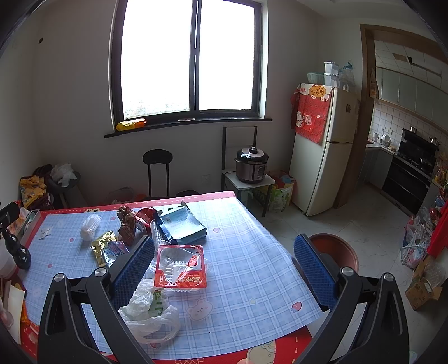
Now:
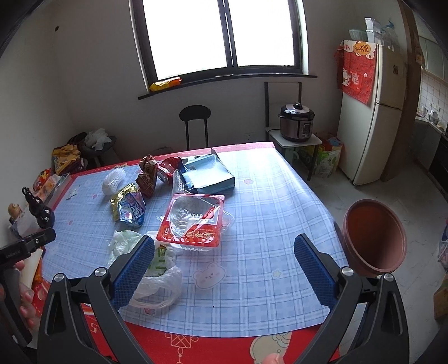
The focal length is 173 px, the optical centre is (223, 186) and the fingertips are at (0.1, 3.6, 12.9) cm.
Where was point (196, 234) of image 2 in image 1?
[187, 279]
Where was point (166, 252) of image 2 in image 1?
[161, 295]
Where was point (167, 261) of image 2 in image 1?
[163, 302]
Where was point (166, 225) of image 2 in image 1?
[160, 273]
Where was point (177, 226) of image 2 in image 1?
[167, 273]
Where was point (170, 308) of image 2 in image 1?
[174, 340]
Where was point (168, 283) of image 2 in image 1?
[170, 320]
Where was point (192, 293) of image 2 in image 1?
[189, 325]
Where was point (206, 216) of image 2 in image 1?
[190, 264]
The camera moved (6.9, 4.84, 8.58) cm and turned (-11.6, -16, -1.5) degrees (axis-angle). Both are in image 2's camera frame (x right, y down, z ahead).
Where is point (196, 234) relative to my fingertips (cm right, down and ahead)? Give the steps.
Match in image 1: (187, 279)
Lens distortion: too large to triangulate
Depth ≈ 31.9 cm
Right of the camera ≈ -5.1 cm
Down from the camera ≈ 9.3 cm
From the fingertips = (right, down, depth) − fingertips = (-5.1, 9.3, 31.9) − (0.1, 3.6, 12.9) = (-5.2, 5.7, 19.0) cm
Between the fingers? no
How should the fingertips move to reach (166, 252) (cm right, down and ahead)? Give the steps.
Match in image 1: (161, 295)
Lens distortion: too large to triangulate
Depth ≈ 33.2 cm
Right of the camera ≈ -11.9 cm
Down from the camera ≈ 14.0 cm
From the fingertips = (right, down, depth) − fingertips = (-11.9, 14.0, 33.2) − (0.1, 3.6, 12.9) = (-12.0, 10.4, 20.3) cm
Between the fingers? no
